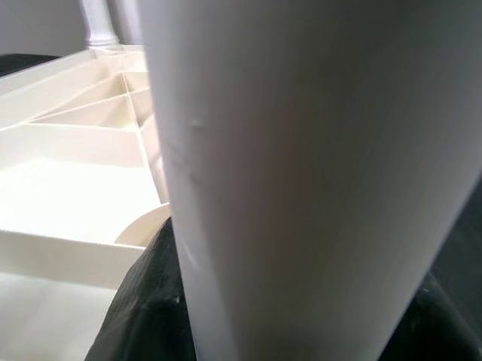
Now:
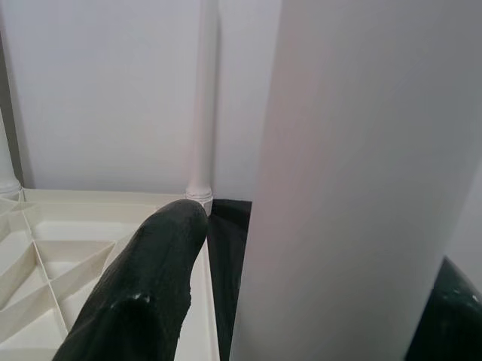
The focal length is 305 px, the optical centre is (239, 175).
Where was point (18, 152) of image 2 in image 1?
out of view
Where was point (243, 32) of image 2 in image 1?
out of view
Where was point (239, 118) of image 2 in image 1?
out of view
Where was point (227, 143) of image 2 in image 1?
out of view
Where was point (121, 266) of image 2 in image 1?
on the gripper
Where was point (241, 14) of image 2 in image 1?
out of view
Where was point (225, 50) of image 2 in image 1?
out of view
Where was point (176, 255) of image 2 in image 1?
on the gripper
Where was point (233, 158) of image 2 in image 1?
out of view
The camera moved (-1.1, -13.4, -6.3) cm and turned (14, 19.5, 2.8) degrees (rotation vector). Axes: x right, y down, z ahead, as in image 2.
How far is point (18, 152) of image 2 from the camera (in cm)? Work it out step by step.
Same point in image 1: out of view, so can't triangulate
Depth by eye: about 52.3 cm
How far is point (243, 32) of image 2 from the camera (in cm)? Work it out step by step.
Same point in image 1: out of view, so can't triangulate
Depth by eye: about 50.3 cm
